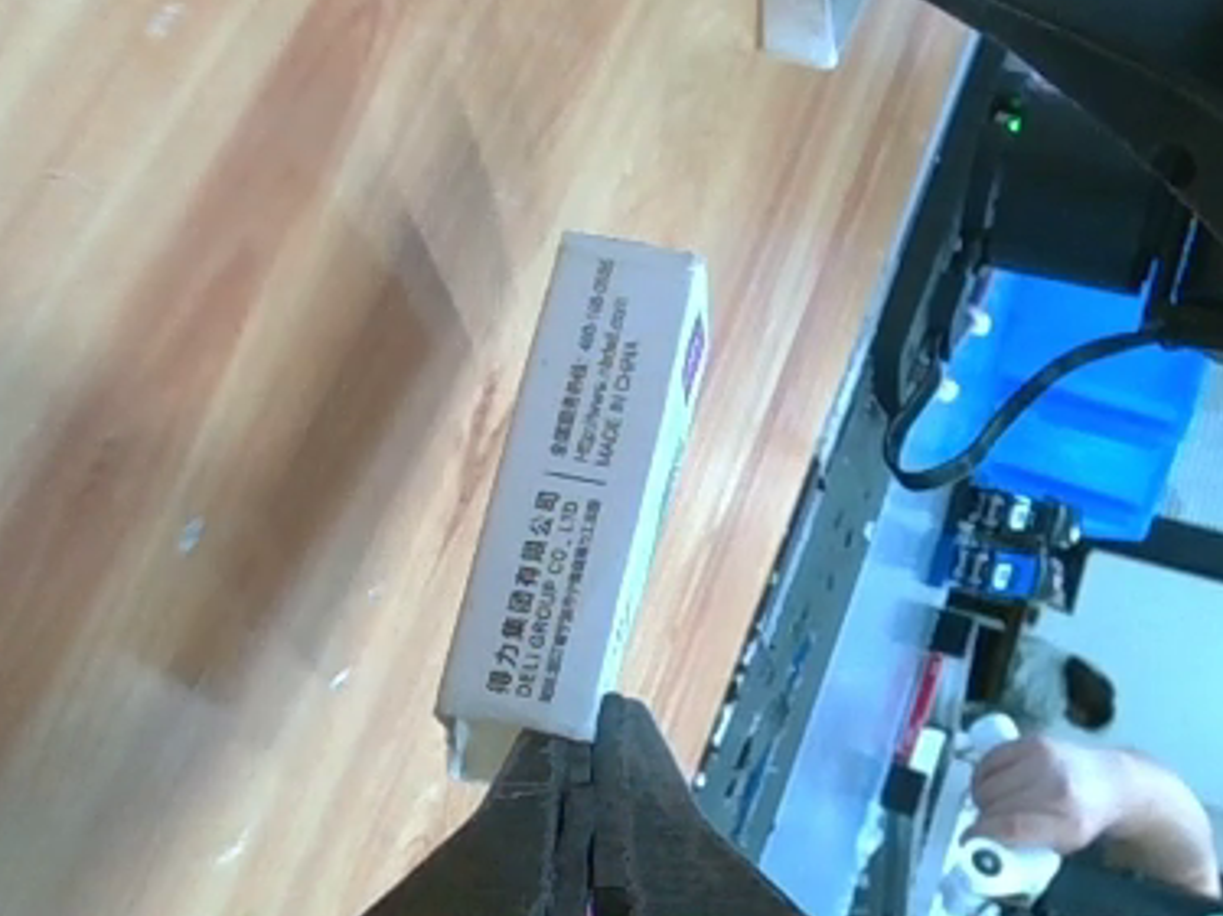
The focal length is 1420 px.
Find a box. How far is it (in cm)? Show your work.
Position in the image: (591, 458)
Endpoints: (493, 494), (657, 539)
Span in the image = sqrt((657 - 493)^2 + (539 - 494)^2) = 170 px
True span ≈ 1.6 cm
Depth = focal length * true span / span in the image = 1420 * 1.6 / 170 = 13.4 cm
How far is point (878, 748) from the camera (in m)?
0.78
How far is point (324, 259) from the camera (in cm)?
13.7
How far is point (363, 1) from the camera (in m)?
0.13
